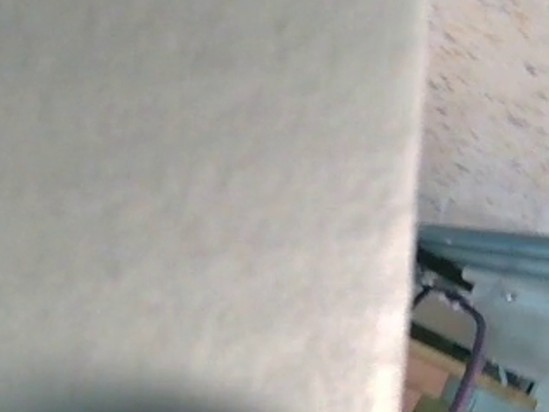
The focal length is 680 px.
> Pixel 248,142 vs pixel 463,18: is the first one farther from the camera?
no
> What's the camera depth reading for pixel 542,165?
~23.1 centimeters
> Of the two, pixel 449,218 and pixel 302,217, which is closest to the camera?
pixel 302,217
